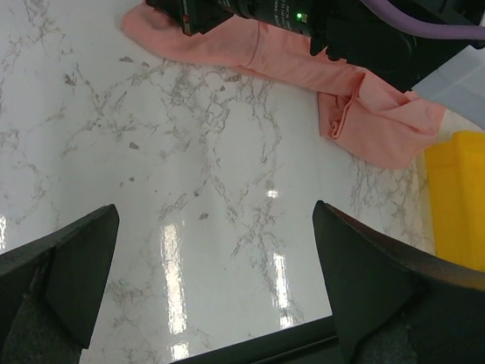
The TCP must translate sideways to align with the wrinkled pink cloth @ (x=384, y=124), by 22.4 cm to the right.
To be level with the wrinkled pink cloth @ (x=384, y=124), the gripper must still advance 25.3 cm.
